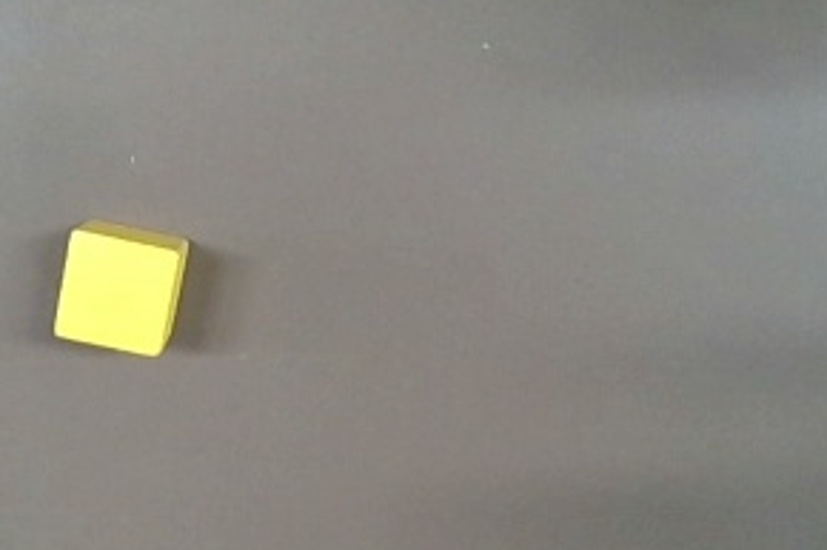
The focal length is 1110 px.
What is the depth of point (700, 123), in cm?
51.3
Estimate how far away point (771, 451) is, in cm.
53.9
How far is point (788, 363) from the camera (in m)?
0.531
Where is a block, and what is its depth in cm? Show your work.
Location: (118, 286)
Opposite edges: (60, 277), (178, 301)
Apparent size = sqrt((178 - 60)^2 + (301 - 277)^2) = 120 px
Actual size: about 5.3 cm
Distance = focal length * actual size / apparent size = 1110 * 5.3 / 120 = 49.0 cm
